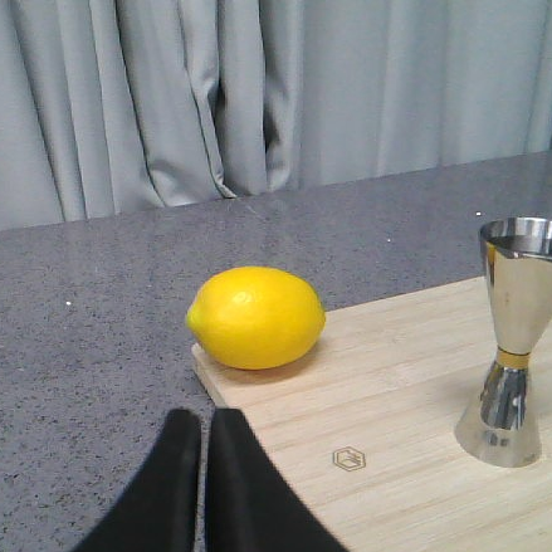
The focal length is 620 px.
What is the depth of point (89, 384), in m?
0.418
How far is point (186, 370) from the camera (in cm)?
42.7
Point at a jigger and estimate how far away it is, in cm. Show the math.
Pixel: (518, 343)
Opposite edges: (478, 459), (543, 218)
Apparent size = √((543 − 478)² + (459 − 218)²) = 250 px
Actual size ≈ 12.3 cm
Depth = focal length × actual size ÷ apparent size = 620 × 12.3 ÷ 250 = 30.5 cm
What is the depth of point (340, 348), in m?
0.412
